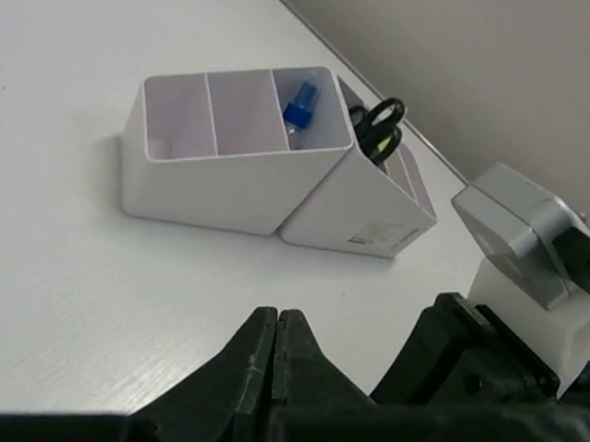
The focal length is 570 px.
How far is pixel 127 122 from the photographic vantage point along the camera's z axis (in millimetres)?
490

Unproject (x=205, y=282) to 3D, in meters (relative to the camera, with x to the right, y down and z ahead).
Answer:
(-0.074, 0.051, 0.467)

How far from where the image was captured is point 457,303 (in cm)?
22.3

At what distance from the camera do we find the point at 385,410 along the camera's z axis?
35 mm

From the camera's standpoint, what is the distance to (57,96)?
50.3 cm

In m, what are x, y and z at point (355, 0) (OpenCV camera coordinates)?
(0.087, -0.317, 0.839)

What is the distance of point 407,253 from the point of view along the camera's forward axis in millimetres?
619

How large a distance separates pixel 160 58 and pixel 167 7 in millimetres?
95

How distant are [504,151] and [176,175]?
553 mm

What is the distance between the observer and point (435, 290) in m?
0.607

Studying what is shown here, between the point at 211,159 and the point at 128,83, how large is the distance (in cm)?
18.5

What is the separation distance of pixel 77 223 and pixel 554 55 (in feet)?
2.017

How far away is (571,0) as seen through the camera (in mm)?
695

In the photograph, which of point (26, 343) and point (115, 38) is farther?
point (115, 38)

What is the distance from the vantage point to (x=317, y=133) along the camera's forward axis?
19.14 inches

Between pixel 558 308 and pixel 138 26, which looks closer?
pixel 558 308

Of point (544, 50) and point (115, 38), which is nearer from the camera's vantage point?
point (115, 38)

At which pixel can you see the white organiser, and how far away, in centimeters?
(211, 179), 44.6 centimeters
